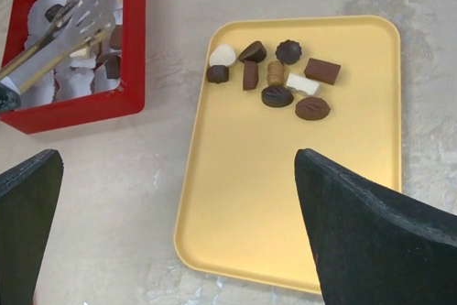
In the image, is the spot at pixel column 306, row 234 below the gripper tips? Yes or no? Yes.
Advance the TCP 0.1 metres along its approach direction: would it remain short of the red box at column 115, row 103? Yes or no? yes
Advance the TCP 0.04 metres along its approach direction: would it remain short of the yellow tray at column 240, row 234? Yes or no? yes
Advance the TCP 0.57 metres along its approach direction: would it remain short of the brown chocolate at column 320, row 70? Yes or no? no
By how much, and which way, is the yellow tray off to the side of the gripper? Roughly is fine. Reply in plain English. 0.06 metres to the right to line up with the yellow tray.
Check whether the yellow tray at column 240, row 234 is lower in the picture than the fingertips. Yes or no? Yes.
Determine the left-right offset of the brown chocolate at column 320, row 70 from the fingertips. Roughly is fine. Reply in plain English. For the brown chocolate at column 320, row 70: 0.16 metres to the right.
